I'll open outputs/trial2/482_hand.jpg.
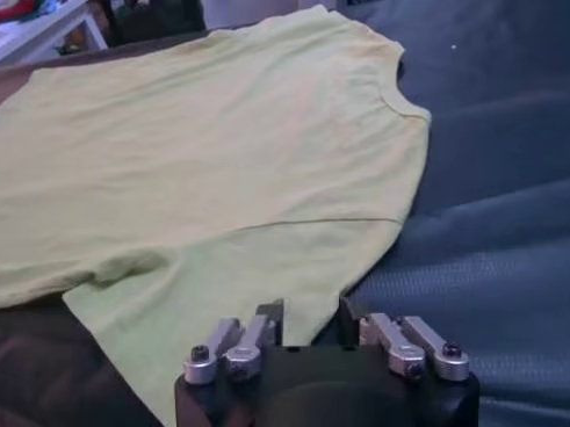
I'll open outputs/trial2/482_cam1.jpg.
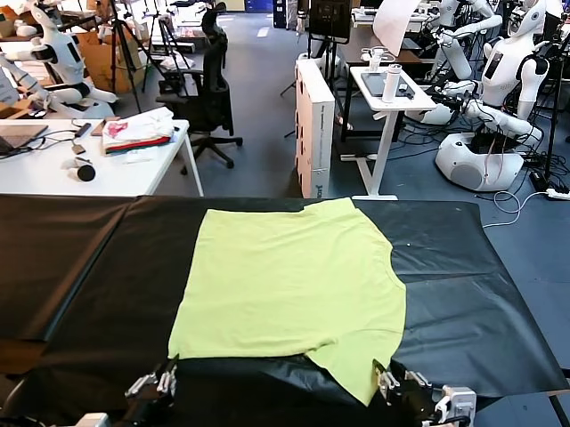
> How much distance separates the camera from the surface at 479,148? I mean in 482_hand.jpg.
The surface at 479,148 is at a depth of 30.0 cm.
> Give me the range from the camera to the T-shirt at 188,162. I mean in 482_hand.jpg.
The T-shirt at 188,162 is at a depth of 36.2 cm.
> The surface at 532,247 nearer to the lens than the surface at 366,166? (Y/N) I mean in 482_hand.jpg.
Y
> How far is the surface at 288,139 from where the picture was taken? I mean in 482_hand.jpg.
The surface at 288,139 sits 35.6 cm from the camera.
